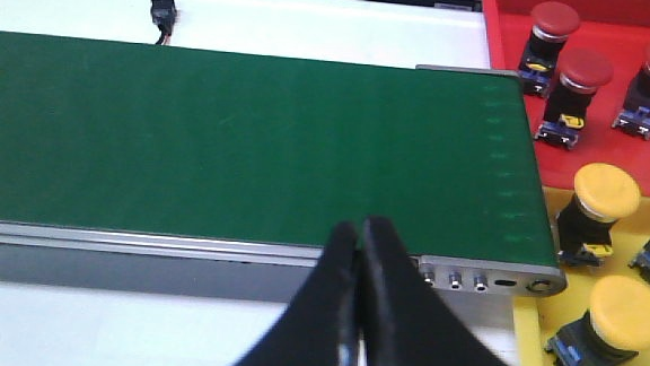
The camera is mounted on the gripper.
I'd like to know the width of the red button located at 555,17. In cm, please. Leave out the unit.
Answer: 3.6
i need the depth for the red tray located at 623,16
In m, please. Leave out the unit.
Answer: 0.551
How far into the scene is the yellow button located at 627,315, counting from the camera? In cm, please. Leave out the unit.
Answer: 27.4
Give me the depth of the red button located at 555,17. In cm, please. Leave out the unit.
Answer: 43.6
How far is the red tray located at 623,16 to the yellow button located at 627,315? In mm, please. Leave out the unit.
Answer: 362
